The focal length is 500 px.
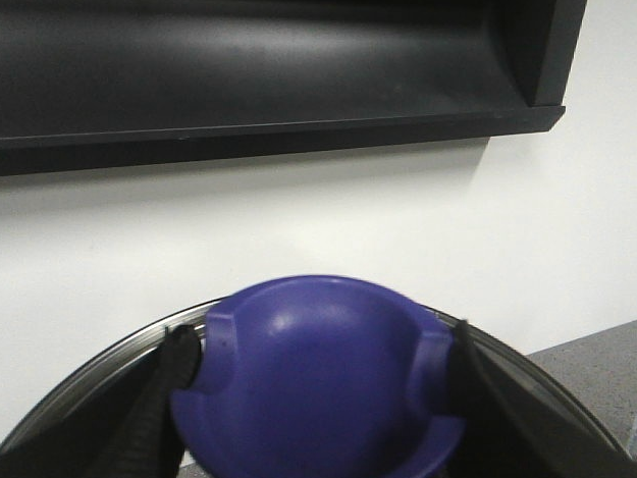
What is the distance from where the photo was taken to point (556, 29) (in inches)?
15.33

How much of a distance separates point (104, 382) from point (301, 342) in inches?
2.65

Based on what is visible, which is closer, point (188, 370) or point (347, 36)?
point (188, 370)

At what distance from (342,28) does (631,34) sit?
35.0 centimetres

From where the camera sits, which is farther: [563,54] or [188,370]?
[563,54]

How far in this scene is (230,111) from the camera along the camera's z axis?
1.056 feet

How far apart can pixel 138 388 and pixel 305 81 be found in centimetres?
30.3

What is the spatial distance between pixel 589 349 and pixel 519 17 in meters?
0.45

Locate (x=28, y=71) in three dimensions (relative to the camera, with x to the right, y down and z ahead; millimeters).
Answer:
(-162, -94, 279)

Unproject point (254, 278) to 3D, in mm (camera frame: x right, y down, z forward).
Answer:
(-56, 35, 439)

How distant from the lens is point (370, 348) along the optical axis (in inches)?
4.39

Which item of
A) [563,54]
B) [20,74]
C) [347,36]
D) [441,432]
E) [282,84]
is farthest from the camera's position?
[563,54]

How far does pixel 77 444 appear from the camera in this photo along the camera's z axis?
0.211ft

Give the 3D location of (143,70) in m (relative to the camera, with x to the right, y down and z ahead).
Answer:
(-0.107, -0.103, 0.304)

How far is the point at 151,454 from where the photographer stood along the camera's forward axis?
7.5cm

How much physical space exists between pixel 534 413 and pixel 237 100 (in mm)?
289

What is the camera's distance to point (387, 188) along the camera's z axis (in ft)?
1.53

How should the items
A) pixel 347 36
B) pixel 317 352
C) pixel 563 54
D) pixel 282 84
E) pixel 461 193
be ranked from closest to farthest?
pixel 317 352 < pixel 282 84 < pixel 347 36 < pixel 563 54 < pixel 461 193

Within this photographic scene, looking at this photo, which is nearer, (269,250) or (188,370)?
(188,370)

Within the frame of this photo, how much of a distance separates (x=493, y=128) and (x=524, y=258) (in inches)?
8.69

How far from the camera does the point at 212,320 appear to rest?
0.10m

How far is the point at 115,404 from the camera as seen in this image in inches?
2.90

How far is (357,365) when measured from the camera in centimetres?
10.9
